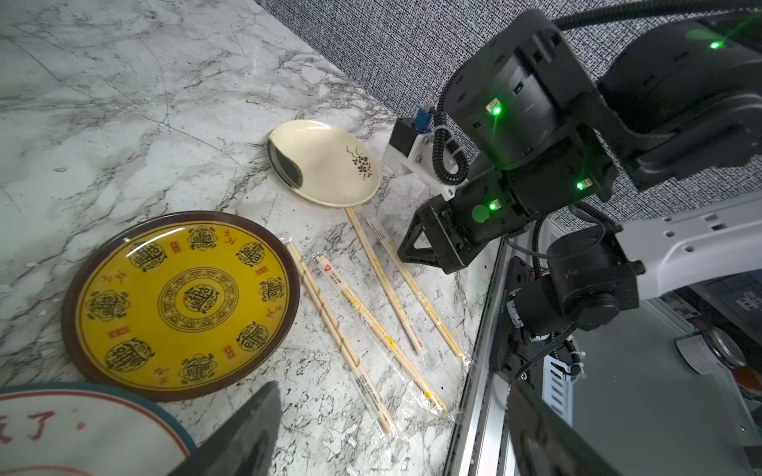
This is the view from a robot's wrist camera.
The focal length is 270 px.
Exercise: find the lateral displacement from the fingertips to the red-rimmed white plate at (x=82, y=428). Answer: Left 17.2 cm
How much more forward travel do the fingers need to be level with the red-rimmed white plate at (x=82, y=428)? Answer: 2.6 cm
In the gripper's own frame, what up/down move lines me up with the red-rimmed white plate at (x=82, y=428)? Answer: Down 6.5 cm
